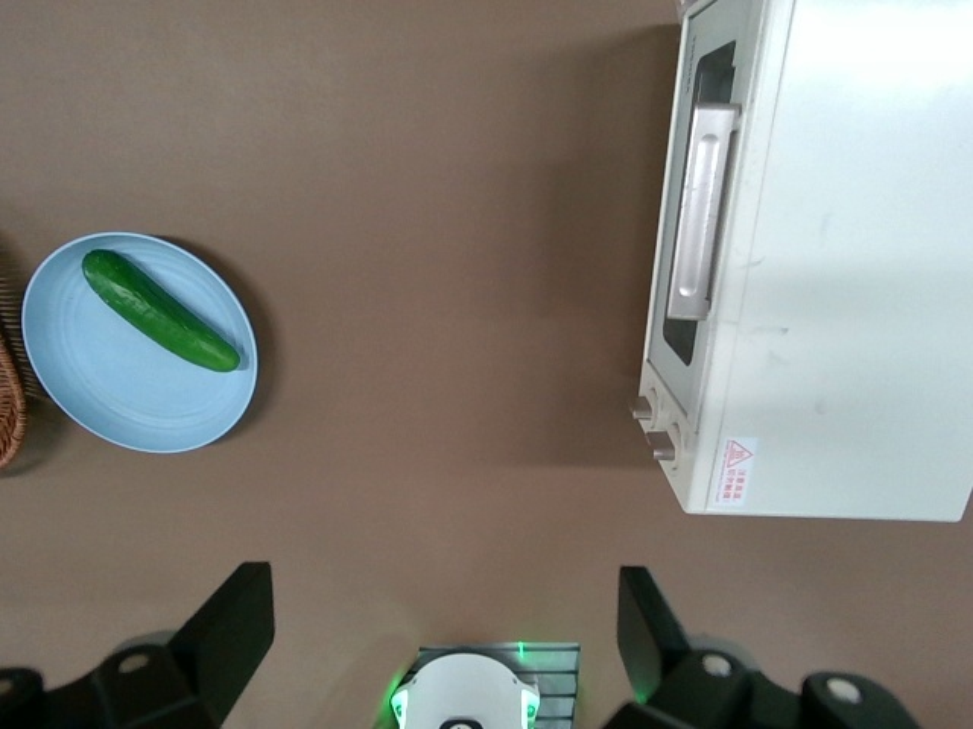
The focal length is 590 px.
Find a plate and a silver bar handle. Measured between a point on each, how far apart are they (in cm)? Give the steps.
Plate: pixel (149, 401), depth ≈ 60.4 cm
Silver bar handle: pixel (715, 120), depth ≈ 35.0 cm
Difference in the image plane ≈ 52.4 cm
Depth difference = 60.4 - 35.0 = 25.4 cm
Distance = √(difference in the image plane² + depth difference²) = √(52.4² + 25.4²) = 58.2 cm
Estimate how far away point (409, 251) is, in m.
0.562
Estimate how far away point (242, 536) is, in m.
0.669
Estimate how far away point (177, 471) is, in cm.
64.0
